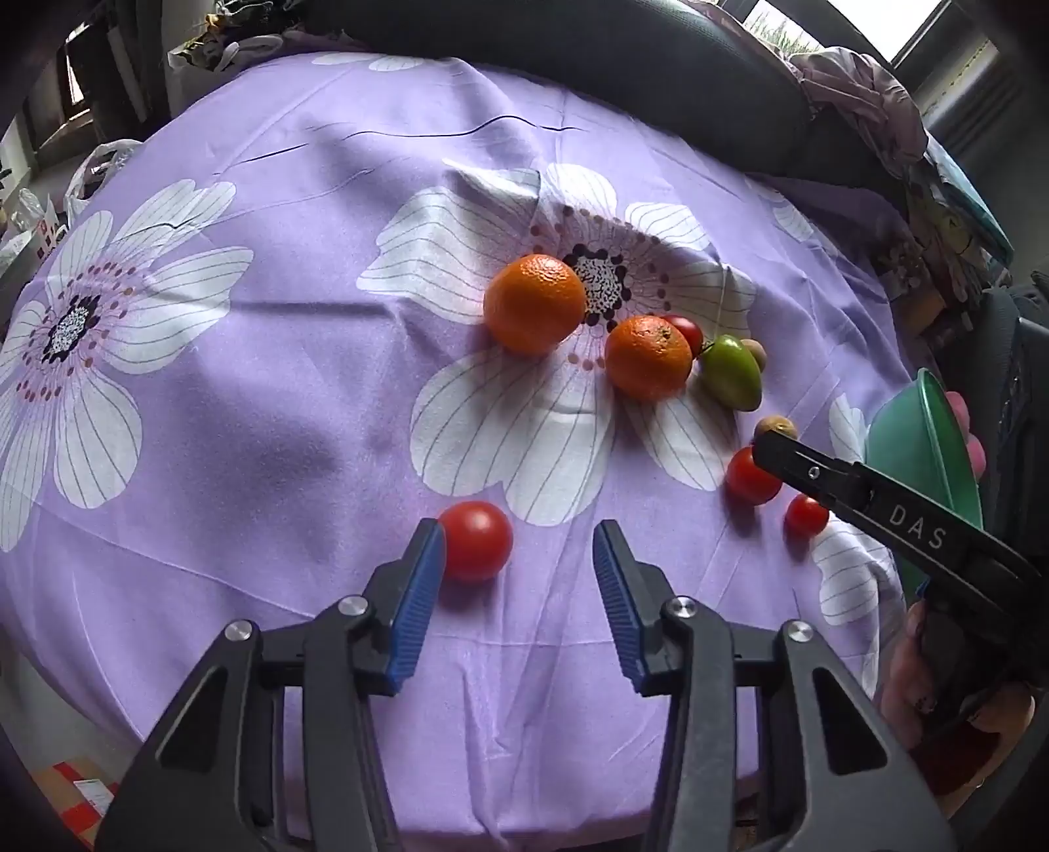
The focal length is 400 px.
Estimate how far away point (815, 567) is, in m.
0.18
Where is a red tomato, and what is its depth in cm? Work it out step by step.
Pixel: (474, 541)
Edge pixels: (472, 500), (482, 582)
Size in pixels = √((482 − 472)² + (582 − 500)²) = 83 px
Physical size ≈ 2.8 cm
Distance = focal length × physical size ÷ size in pixels = 400 × 2.8 ÷ 83 = 13.5 cm
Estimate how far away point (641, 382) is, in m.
0.17
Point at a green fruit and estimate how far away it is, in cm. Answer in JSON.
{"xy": [732, 372], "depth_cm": 19.3}
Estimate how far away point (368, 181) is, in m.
0.18
